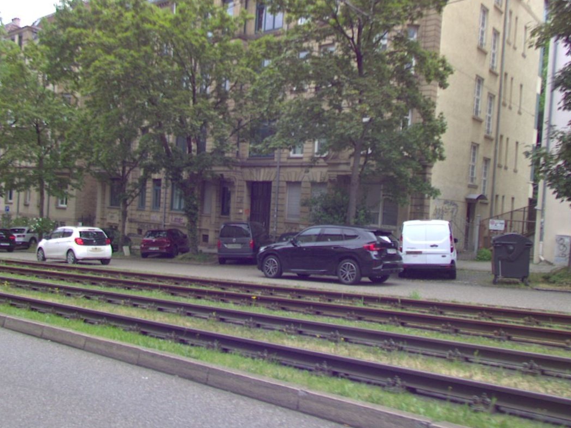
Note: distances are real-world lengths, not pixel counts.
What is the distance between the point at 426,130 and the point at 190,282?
12.9m

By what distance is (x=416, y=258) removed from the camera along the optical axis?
47.8 ft

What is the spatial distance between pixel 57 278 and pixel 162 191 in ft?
74.3

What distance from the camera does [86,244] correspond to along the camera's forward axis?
63.1 ft

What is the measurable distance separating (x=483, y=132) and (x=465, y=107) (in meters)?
2.85

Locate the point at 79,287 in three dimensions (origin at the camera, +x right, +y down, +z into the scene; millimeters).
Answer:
(-4122, 1433, 10685)

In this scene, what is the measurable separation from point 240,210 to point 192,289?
2002cm

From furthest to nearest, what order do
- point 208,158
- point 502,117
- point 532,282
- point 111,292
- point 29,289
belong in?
point 502,117 > point 208,158 > point 532,282 > point 29,289 > point 111,292

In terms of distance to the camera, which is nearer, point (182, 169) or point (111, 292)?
point (111, 292)

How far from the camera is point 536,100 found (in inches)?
1420

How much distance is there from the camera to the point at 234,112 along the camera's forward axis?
26.8 m

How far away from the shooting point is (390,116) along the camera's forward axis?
67.0ft

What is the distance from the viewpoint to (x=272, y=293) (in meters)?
11.2

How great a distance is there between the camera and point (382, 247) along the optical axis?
14267mm

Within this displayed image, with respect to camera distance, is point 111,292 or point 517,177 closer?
point 111,292

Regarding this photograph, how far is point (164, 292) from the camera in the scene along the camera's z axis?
35.4 feet

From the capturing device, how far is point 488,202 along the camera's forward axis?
30282 millimetres

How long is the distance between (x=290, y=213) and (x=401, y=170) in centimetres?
1047

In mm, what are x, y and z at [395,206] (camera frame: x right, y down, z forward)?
(4985, -317, 25249)

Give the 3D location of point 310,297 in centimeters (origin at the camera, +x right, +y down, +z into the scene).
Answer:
(47, 157, 1060)

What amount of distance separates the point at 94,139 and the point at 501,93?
71.9 ft

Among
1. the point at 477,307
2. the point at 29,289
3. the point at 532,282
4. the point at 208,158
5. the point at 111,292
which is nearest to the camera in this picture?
the point at 477,307

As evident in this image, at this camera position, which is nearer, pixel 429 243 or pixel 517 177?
pixel 429 243
